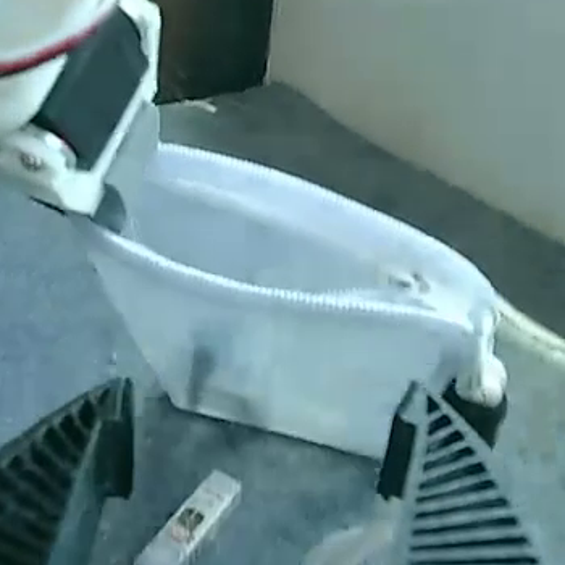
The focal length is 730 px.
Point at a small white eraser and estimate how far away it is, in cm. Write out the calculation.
Pixel: (188, 530)
Endpoints: (169, 518), (203, 543)
Span in pixels = √((203 - 169)² + (543 - 518)²) = 42 px
Physical span ≈ 1.7 cm
Depth = focal length × physical span / span in pixels = 730 × 1.7 / 42 = 29.5 cm
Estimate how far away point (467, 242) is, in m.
0.512
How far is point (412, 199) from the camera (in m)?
0.561
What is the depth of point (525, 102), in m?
0.510
